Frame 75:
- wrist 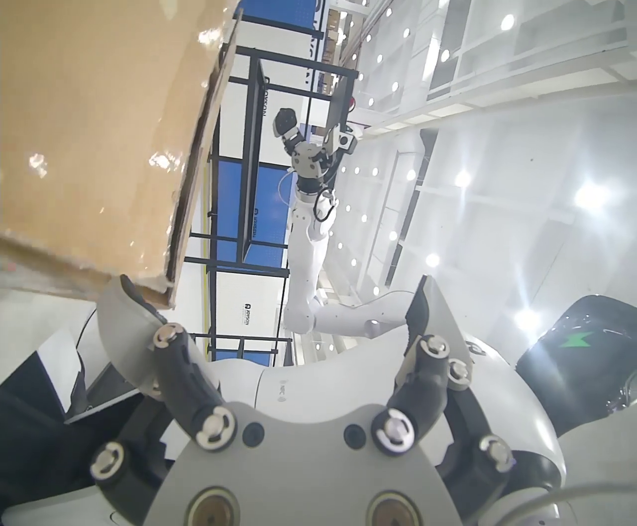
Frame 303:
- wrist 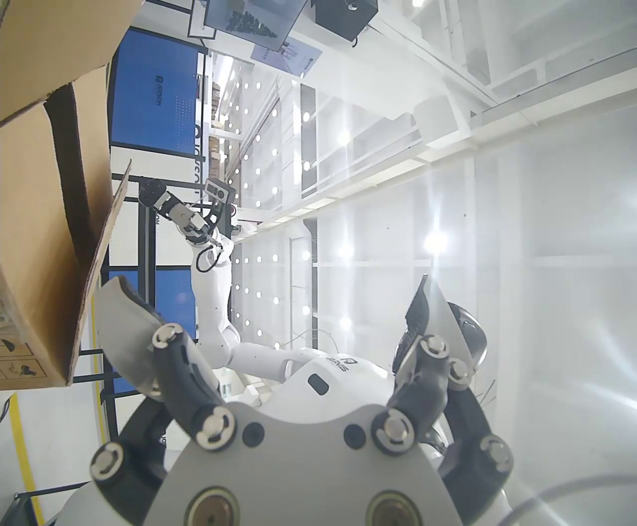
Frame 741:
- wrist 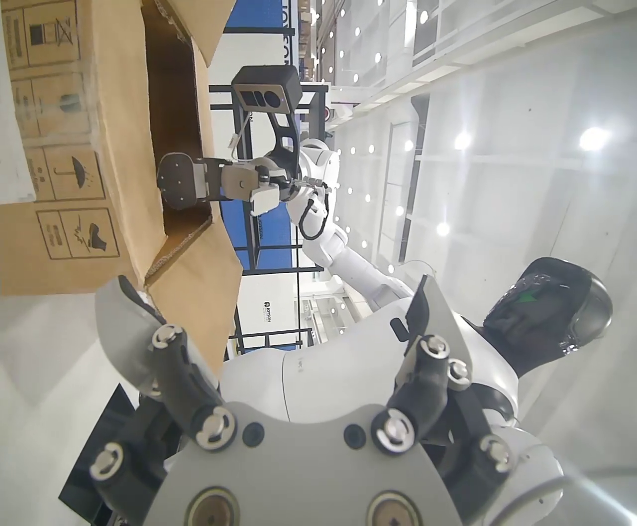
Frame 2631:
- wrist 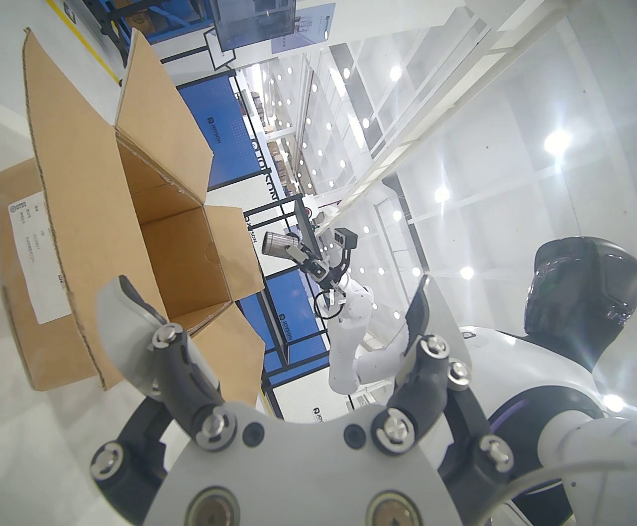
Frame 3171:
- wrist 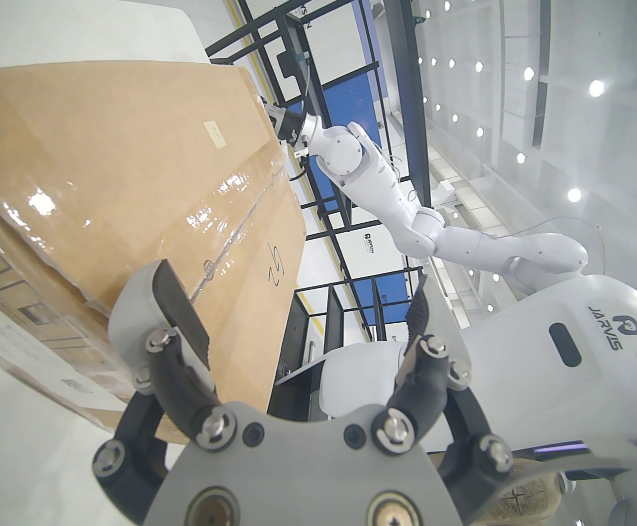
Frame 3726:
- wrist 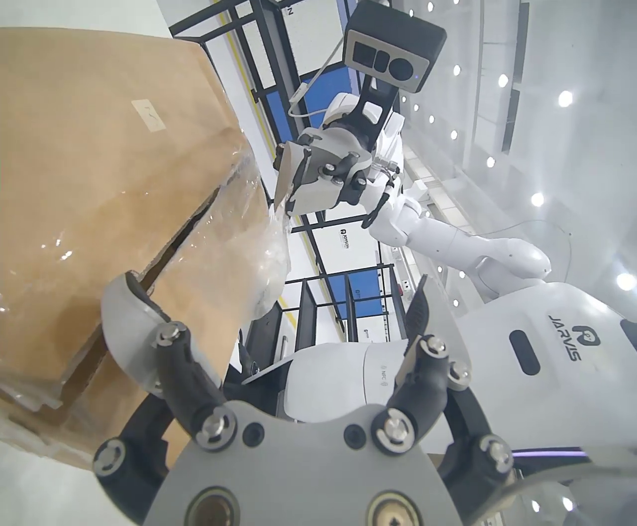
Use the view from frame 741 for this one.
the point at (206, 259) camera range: 0.3m.
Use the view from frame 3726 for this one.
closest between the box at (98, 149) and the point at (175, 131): The box at (98, 149).
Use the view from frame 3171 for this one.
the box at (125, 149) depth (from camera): 0.1m.
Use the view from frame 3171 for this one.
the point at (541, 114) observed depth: 3.3m.
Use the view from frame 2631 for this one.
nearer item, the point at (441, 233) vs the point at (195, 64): The point at (195, 64).
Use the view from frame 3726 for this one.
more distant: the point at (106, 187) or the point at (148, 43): The point at (148, 43).
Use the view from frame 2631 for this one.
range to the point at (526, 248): 3.9m.
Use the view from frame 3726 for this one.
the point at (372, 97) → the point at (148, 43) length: 0.2m.
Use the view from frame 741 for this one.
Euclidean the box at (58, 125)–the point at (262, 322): 3.8m.
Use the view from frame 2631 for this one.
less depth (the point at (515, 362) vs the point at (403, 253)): The point at (515, 362).
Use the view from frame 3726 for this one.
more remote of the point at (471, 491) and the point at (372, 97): The point at (372, 97).
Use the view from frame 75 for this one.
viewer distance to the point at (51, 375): 0.5m.
